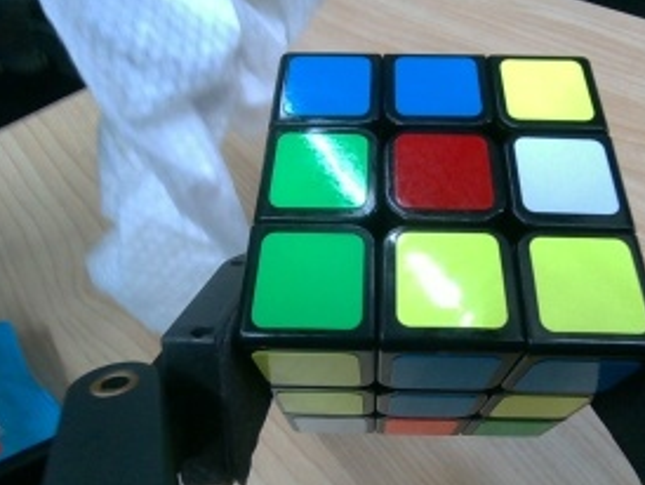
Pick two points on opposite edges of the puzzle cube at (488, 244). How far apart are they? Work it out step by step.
Real size ≈ 4.9 cm
Endpoints: (250, 244), (636, 244)
Size in pixels = 636 − 250 = 386 px
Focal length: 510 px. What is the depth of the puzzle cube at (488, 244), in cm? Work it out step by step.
Depth = focal length × real size ÷ size in pixels = 510 × 4.9 ÷ 386 = 6.5 cm
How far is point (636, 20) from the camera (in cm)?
34.8
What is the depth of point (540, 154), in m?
0.07
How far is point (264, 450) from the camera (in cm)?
19.1
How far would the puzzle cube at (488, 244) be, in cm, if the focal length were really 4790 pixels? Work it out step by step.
Depth = focal length × real size ÷ size in pixels = 4790 × 4.9 ÷ 386 = 60.8 cm
